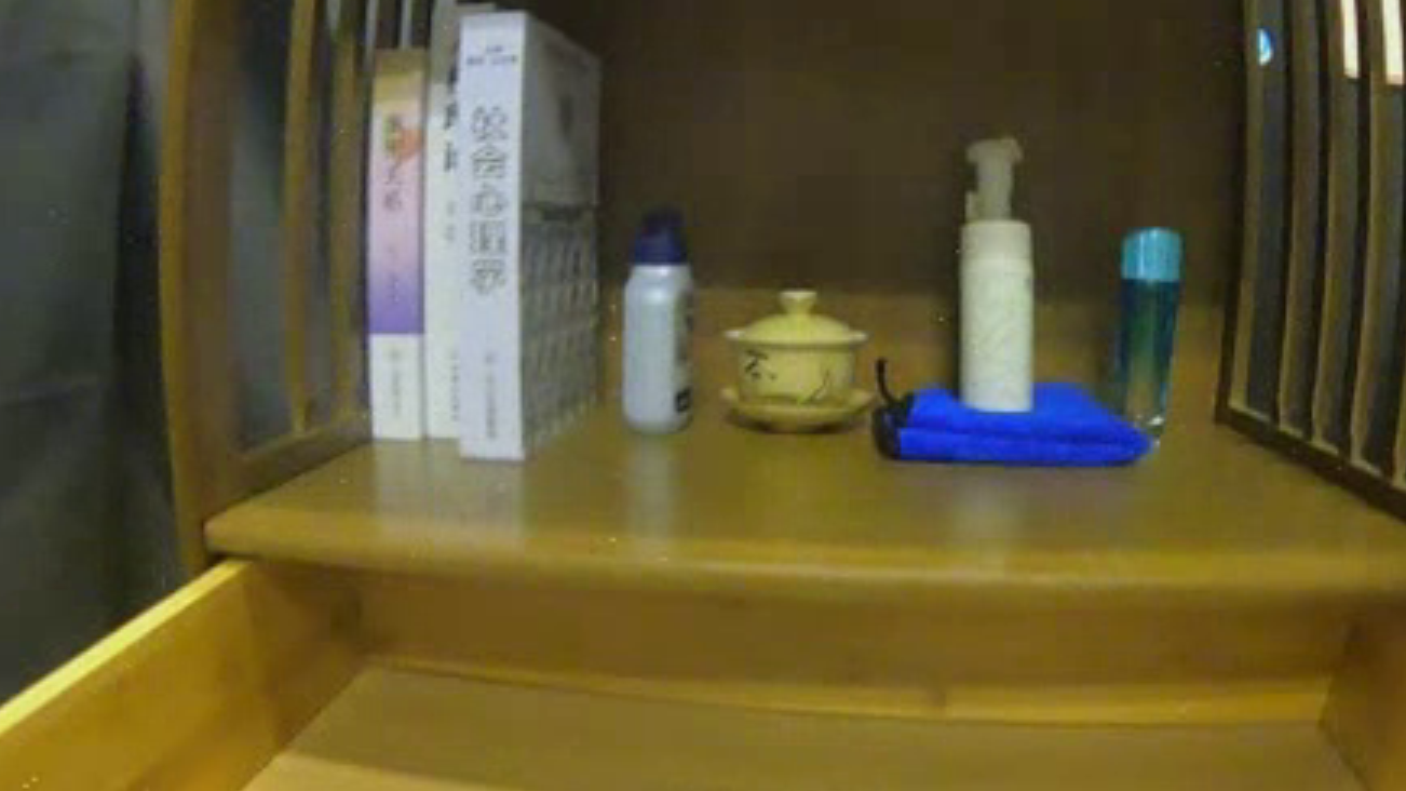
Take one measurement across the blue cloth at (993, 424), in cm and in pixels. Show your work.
Physical span ≈ 12.8 cm
Edges: (886, 424), (1129, 424)
Span in pixels = 1129 − 886 = 243 px
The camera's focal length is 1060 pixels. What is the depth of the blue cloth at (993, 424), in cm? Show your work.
Depth = focal length × physical span / span in pixels = 1060 × 12.8 / 243 = 55.8 cm
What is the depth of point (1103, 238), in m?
0.655
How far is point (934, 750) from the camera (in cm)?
44.0
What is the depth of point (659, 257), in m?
0.565
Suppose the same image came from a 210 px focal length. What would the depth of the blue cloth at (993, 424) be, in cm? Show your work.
Depth = focal length × physical span / span in pixels = 210 × 12.8 / 243 = 11.1 cm
